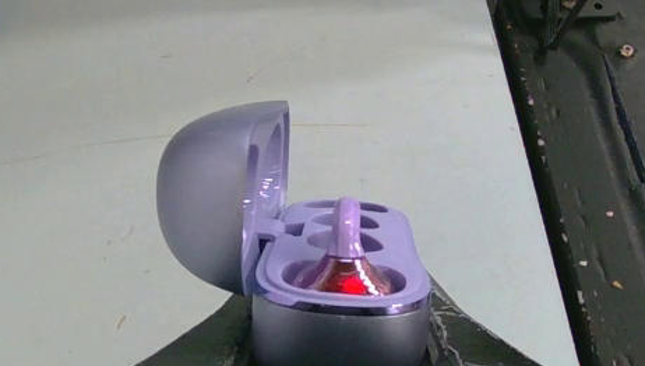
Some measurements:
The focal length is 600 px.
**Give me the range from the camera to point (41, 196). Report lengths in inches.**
Close to 14.5 in.

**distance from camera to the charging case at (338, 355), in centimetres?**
The charging case at (338, 355) sits about 8.3 cm away.

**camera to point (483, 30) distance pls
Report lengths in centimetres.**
Approximately 43.2 cm.

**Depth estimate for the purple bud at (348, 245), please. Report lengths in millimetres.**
It's 97 mm away.

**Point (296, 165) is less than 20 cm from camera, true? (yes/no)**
no

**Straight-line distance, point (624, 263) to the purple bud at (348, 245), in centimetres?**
It comes to 29.3 cm.

